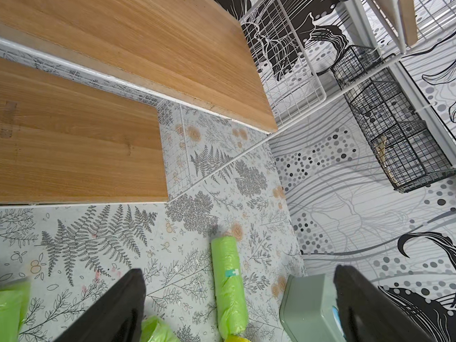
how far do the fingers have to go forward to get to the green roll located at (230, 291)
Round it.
19 centimetres more.

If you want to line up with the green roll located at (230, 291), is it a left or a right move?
Going by the photo, left.

